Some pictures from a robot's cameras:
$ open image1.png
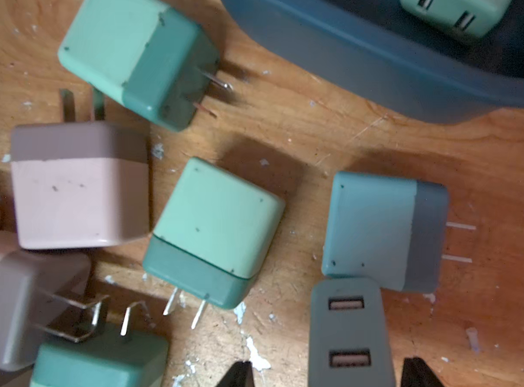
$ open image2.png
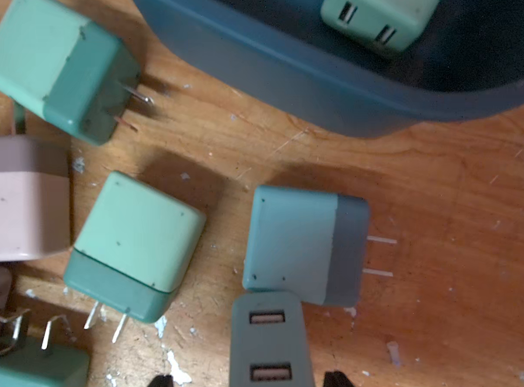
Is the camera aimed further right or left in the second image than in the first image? right
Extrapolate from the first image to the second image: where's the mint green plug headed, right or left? left
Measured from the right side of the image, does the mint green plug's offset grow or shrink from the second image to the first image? shrink
